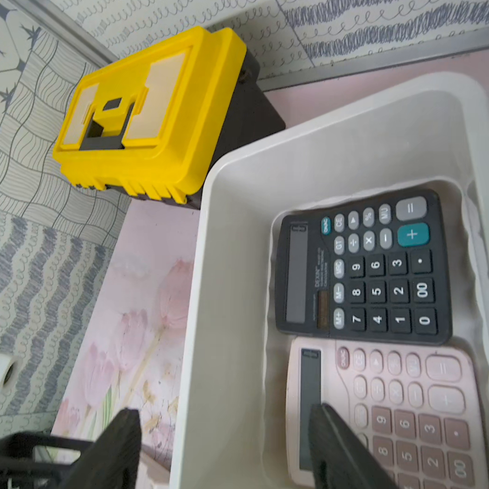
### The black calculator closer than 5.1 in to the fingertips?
No

